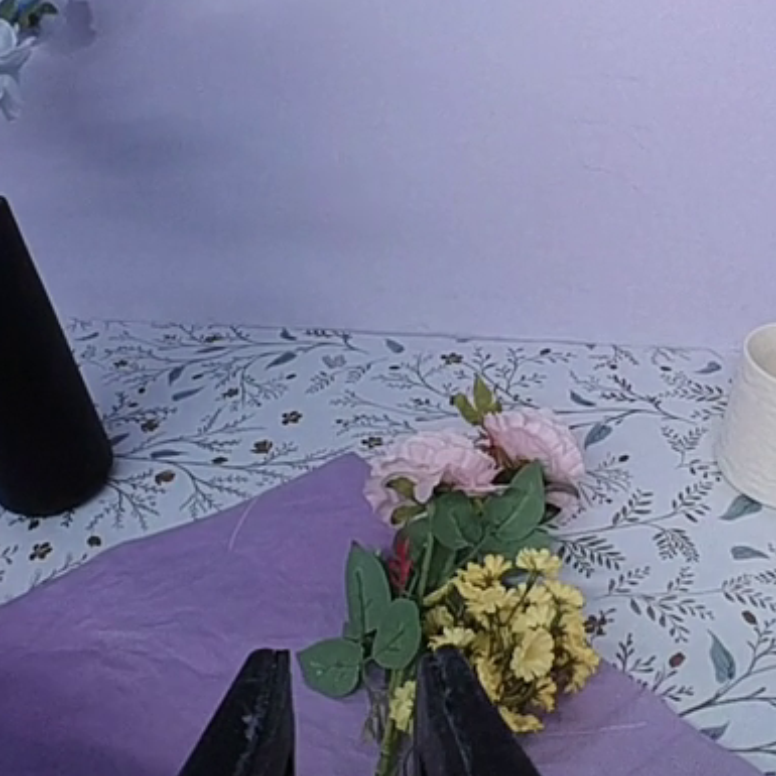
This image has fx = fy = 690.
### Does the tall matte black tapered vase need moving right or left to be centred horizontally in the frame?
Right

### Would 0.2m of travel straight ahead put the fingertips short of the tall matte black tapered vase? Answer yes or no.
Yes

